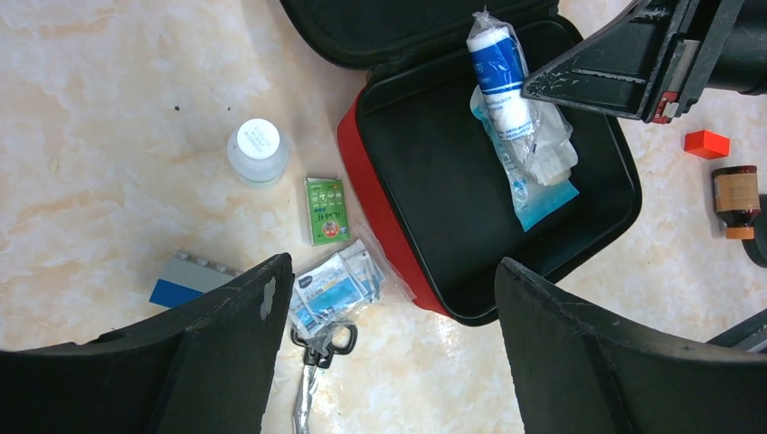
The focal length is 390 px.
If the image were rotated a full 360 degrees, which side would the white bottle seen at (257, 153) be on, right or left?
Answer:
Left
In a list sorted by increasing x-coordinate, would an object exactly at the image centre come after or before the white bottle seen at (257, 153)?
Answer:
After
